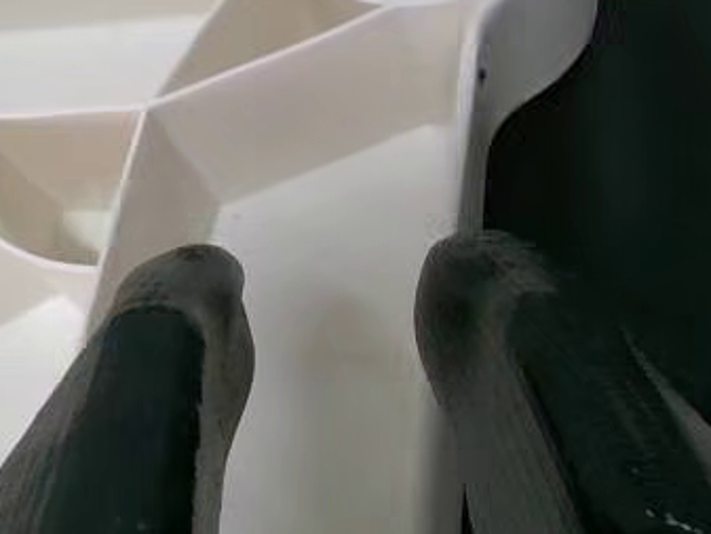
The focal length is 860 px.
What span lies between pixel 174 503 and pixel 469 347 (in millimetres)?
36

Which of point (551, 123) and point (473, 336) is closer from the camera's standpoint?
point (473, 336)

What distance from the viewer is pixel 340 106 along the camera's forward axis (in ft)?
0.480

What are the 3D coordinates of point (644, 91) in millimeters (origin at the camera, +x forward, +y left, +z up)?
(155, -50, 31)

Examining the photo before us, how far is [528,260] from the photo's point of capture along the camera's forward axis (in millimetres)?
86

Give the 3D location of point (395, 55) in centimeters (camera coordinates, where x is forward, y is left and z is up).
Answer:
(14.1, -0.6, 3.5)

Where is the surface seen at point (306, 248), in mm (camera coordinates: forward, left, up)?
(144, 8, 3)

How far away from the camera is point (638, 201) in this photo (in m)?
0.145

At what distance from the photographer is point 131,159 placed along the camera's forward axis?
5.67 inches

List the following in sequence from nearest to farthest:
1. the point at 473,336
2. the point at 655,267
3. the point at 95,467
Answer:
the point at 95,467 < the point at 473,336 < the point at 655,267

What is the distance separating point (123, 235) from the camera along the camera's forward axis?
140 mm

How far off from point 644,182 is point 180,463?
108 millimetres

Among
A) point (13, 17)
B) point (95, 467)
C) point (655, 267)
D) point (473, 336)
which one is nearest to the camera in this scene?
point (95, 467)

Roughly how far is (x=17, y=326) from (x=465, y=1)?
0.325 feet

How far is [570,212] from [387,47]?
0.042 meters

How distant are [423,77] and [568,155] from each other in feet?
0.101

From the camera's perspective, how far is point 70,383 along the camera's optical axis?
69 mm

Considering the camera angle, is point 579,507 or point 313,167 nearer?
point 579,507

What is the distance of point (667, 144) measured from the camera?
0.149 meters

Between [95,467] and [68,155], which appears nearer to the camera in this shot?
[95,467]

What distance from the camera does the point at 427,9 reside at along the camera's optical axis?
139mm

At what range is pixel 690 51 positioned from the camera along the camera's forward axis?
0.156 metres

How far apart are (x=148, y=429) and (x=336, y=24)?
0.111m
